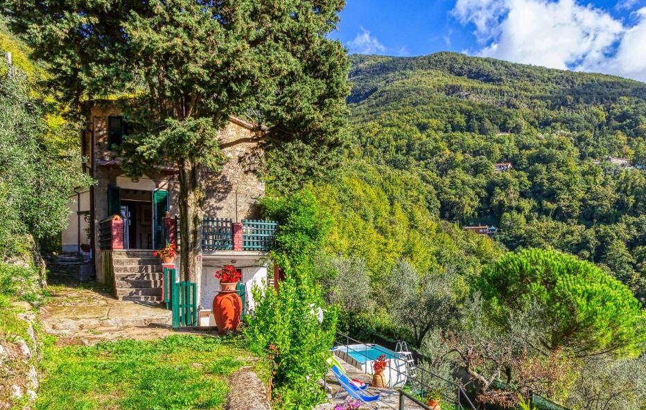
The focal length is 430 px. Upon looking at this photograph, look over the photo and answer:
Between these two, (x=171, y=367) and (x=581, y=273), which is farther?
(x=581, y=273)

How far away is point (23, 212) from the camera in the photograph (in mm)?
9762

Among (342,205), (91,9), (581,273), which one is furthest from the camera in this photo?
(342,205)

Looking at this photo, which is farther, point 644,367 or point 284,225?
point 644,367

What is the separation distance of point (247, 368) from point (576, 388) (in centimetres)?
1645

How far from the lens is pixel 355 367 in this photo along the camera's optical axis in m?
14.6

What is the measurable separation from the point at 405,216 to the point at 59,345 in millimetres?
46912

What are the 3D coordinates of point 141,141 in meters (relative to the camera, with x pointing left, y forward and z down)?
(4.23, 9.99, -1.47)

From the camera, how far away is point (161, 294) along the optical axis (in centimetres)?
1158

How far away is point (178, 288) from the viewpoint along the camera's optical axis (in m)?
9.22

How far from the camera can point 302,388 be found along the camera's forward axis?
17.3 ft

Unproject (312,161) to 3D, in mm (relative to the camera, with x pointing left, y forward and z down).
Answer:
(308, 13016, -1320)

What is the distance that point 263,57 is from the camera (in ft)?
32.7

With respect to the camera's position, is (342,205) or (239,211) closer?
(239,211)

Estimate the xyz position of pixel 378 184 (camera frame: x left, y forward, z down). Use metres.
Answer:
(-6.83, 53.96, -2.53)

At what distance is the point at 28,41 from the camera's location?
925 centimetres

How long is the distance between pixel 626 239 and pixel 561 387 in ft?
186

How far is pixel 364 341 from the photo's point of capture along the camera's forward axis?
20.9 m

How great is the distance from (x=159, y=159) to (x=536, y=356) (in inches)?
570

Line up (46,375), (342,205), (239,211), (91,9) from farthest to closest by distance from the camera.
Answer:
(342,205) > (239,211) > (91,9) > (46,375)

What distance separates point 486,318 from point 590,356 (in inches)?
168

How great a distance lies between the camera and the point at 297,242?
13890mm

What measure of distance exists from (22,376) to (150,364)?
1863mm
